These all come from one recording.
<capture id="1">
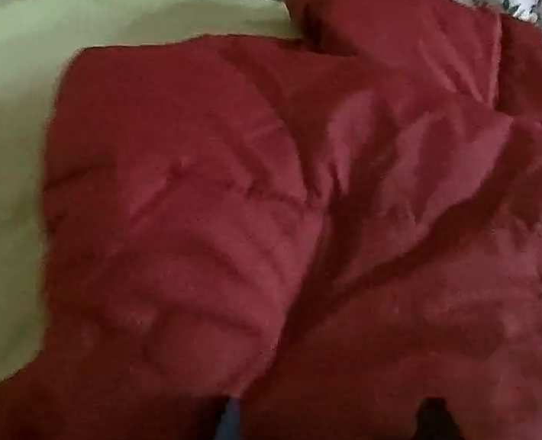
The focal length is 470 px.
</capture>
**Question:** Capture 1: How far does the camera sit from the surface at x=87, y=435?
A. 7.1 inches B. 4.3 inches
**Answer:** B

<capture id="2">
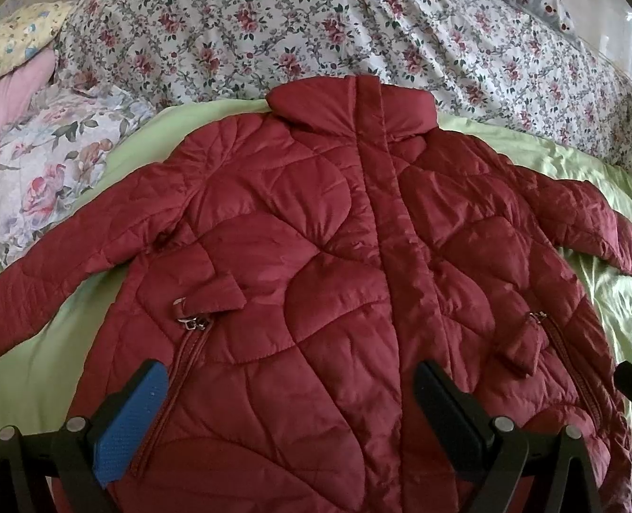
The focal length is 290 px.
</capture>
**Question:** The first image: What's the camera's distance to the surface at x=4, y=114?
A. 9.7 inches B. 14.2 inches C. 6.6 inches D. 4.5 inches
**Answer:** A

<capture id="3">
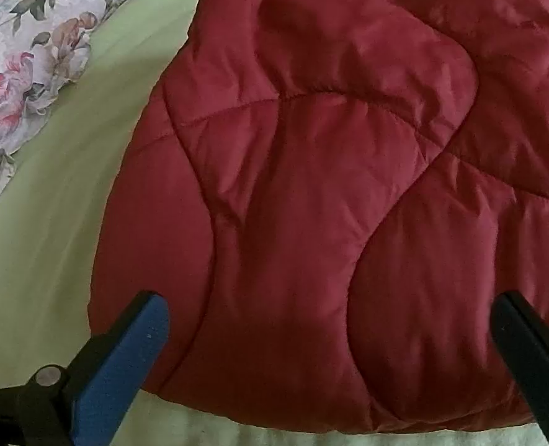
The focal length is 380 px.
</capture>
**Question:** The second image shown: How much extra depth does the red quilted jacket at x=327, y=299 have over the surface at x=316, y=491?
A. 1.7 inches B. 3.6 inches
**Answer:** B

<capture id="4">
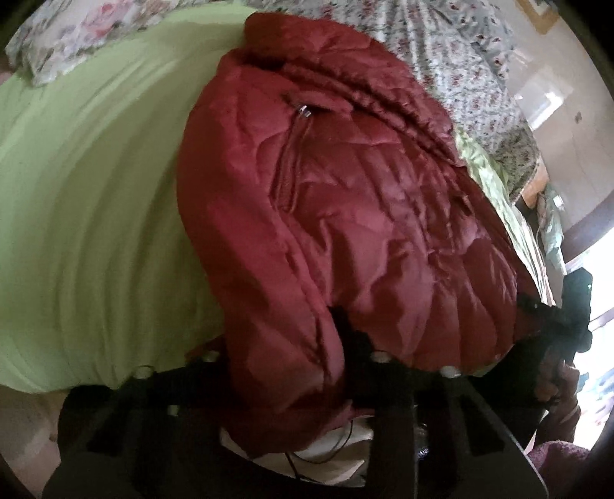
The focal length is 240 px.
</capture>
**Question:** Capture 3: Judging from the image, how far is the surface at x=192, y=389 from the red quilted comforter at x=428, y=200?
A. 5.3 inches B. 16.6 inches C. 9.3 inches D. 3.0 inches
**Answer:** A

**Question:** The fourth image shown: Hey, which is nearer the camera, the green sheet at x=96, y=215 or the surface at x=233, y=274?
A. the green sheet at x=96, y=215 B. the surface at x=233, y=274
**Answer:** B

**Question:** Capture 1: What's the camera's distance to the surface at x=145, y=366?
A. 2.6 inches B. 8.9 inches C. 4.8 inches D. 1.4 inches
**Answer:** C

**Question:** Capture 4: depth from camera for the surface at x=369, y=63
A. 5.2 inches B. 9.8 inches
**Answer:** B

